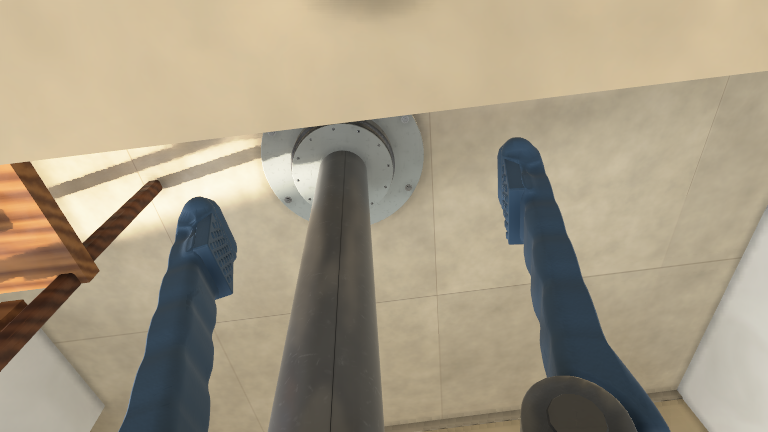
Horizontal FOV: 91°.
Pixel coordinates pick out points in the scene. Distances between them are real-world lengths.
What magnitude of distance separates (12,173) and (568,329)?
1066 millimetres

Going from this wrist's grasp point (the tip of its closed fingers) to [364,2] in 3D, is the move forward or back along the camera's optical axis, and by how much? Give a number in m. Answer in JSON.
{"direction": "forward", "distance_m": 0.218}

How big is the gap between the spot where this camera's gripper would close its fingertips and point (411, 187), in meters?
1.161

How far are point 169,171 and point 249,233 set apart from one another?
1.128 ft

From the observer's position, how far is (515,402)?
83.80 inches

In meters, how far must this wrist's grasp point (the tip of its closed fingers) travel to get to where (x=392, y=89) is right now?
0.301

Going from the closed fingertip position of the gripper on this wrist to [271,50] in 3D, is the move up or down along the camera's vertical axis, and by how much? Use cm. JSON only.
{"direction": "up", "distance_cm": 17.2}

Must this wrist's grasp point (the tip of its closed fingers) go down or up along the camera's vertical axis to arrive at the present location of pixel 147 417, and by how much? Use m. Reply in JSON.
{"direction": "down", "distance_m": 0.053}

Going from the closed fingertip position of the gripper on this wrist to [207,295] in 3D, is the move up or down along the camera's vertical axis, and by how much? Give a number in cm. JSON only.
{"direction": "down", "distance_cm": 3.7}

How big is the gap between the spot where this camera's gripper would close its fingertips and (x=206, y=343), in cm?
8.8

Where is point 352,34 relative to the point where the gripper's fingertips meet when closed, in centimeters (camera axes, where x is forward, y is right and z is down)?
(23.3, -2.4, -18.8)

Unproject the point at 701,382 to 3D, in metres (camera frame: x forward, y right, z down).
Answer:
(1.983, 1.667, 0.874)

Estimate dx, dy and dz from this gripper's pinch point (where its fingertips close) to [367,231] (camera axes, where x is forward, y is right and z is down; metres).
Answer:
(0.657, -0.026, 0.043)

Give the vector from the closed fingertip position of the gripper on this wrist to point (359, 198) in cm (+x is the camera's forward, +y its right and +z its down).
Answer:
(74.7, -4.9, -3.4)

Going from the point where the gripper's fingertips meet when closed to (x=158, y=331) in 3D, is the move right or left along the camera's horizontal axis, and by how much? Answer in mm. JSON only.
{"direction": "left", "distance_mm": 52}

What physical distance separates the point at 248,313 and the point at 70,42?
1.416 m

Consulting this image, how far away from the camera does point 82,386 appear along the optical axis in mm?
1785

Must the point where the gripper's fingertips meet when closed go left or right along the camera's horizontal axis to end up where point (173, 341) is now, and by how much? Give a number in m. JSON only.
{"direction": "left", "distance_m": 0.047}

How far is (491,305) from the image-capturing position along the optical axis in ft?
5.648

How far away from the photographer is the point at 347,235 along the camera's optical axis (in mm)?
758
